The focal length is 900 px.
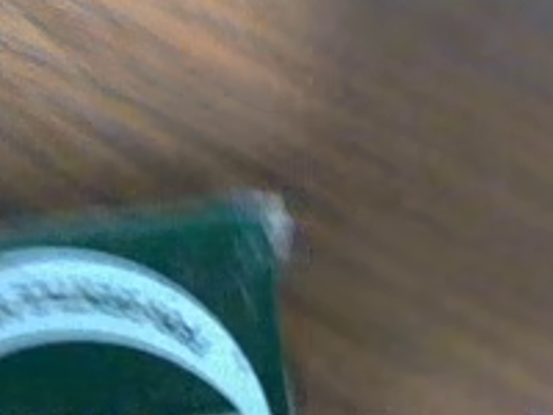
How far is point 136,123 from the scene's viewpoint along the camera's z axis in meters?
0.14

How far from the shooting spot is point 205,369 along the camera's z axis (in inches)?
4.41

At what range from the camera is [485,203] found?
0.15m

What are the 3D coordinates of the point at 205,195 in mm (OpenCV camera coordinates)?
(-11, -2, 141)

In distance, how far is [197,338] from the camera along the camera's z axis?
0.11m

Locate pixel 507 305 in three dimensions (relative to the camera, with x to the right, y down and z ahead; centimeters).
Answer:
(3.5, 1.5, 15.2)

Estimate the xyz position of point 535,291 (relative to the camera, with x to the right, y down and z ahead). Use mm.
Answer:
(39, 13, 153)

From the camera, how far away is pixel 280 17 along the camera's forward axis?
0.15m

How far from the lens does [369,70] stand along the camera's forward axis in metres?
0.15

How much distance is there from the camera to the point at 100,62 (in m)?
0.14

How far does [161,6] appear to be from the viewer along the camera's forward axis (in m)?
0.14

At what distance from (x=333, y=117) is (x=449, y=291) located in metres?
0.03

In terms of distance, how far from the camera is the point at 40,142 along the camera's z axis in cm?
13.5
